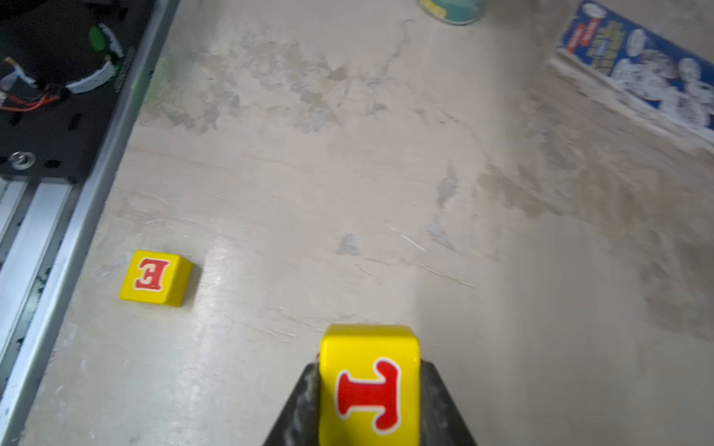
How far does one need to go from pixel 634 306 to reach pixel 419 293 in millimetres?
164

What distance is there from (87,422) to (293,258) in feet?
0.463

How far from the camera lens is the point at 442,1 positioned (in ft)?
0.971

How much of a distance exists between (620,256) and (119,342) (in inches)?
14.27

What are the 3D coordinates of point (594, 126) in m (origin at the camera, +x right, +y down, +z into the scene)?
(0.220, -0.085, 0.275)

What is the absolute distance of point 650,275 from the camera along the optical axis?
234mm

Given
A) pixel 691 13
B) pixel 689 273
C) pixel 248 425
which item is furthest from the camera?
pixel 691 13

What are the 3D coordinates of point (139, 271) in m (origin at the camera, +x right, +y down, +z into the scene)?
(-0.133, 0.028, 0.195)

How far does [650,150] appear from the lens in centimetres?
26.2

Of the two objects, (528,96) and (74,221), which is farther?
(528,96)

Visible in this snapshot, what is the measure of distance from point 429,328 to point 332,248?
86 mm

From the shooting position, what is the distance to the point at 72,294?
21.2 cm

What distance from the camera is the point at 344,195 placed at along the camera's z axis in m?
0.241

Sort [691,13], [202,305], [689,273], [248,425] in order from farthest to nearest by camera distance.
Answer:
[691,13]
[689,273]
[202,305]
[248,425]

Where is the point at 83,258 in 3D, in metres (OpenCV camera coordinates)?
(-0.188, 0.023, 0.220)

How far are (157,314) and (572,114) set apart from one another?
0.372 m

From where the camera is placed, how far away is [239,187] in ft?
0.782

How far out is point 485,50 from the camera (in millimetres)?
305

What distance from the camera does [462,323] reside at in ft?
0.703

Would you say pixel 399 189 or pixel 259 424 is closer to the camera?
pixel 259 424

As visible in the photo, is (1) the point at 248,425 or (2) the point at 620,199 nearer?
(1) the point at 248,425

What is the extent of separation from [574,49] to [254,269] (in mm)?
331

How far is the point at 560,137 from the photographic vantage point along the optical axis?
0.274m
